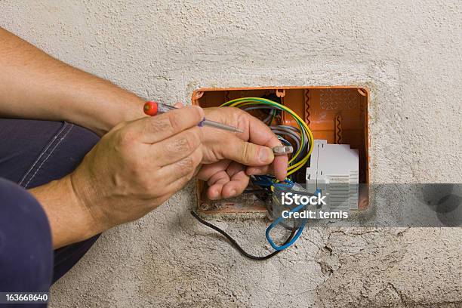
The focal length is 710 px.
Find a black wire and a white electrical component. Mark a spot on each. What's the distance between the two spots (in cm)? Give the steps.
Black wire: at (235, 242), depth ~ 97.1 cm
White electrical component: at (334, 175), depth ~ 92.9 cm
Gap across the image ~ 16.0 cm
Depth gap = 97.1 - 92.9 = 4.2 cm
Distance = sqrt(gap across the image**2 + depth gap**2) = sqrt(16.0**2 + 4.2**2) = 16.5 cm
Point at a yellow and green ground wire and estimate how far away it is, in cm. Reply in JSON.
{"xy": [299, 121], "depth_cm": 91.5}
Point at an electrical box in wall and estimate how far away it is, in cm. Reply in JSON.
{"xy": [323, 124], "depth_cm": 97.9}
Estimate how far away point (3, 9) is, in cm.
95.3
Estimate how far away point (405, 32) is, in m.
0.901
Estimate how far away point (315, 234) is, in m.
0.964
